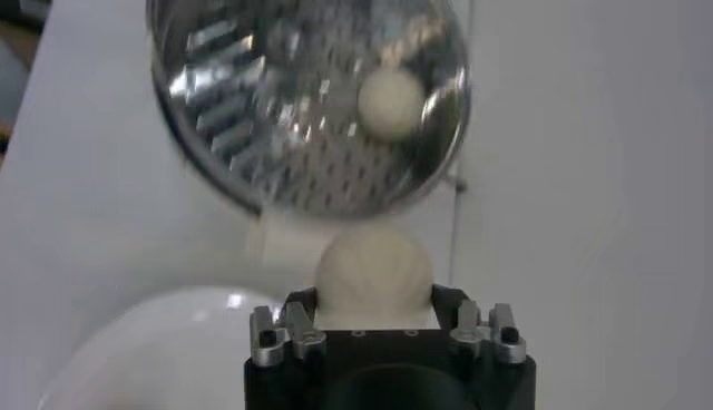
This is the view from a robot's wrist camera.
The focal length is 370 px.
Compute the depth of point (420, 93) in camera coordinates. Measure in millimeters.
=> Depth: 394mm.
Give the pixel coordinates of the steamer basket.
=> (291, 113)
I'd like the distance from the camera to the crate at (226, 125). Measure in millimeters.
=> I can't spot any crate.
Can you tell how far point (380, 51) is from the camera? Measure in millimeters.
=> Somewhere near 420mm.
